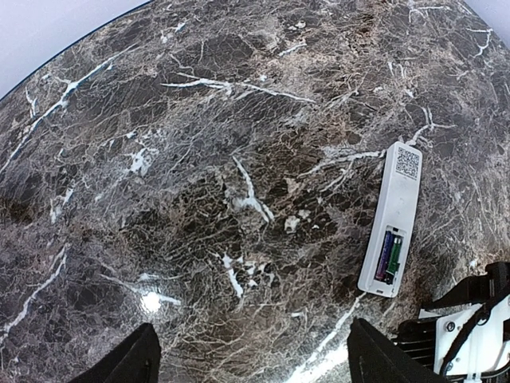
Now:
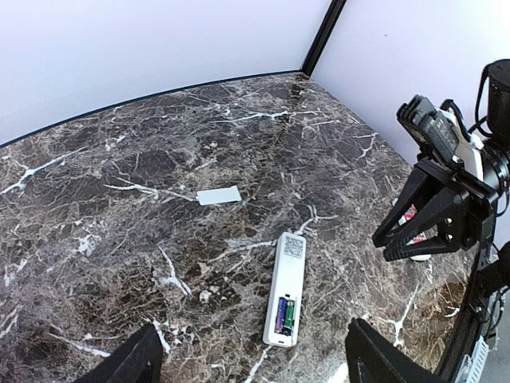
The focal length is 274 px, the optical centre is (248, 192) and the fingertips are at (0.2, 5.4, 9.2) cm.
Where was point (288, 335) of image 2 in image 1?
[389, 283]
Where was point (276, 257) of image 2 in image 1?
[384, 174]
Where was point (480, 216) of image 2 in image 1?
out of view
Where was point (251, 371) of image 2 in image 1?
[338, 322]
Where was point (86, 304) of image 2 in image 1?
[141, 237]
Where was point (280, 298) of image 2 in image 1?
[387, 232]
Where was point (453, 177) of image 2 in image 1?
out of view
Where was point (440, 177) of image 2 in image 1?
out of view
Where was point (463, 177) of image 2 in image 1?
out of view
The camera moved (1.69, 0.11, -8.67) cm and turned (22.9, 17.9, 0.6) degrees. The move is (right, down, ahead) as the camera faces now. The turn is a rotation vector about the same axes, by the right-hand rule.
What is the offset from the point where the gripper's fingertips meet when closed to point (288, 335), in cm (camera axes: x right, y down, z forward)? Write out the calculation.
Match in image 1: (389, 283)
Lens distortion: too large to triangulate
Depth by eye ≈ 27.9 cm
Right of the camera ≈ 4.5 cm
Down from the camera ≈ 16.1 cm
From the fingertips = (right, down, depth) - fingertips = (4.5, 16.1, 27.9) - (0.2, 5.4, 9.2) = (4.3, 10.7, 18.7) cm
Would closing now pinch that exact spot? no
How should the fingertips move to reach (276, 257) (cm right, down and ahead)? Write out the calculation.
Match in image 1: (384, 174)
Lens distortion: too large to triangulate
Depth by eye ≈ 34.7 cm
Right of the camera ≈ 3.6 cm
Down from the camera ≈ 8.4 cm
From the fingertips = (right, down, depth) - fingertips = (3.6, 8.4, 34.7) - (0.2, 5.4, 9.2) = (3.4, 3.0, 25.5) cm
Would closing now pinch that exact spot? no
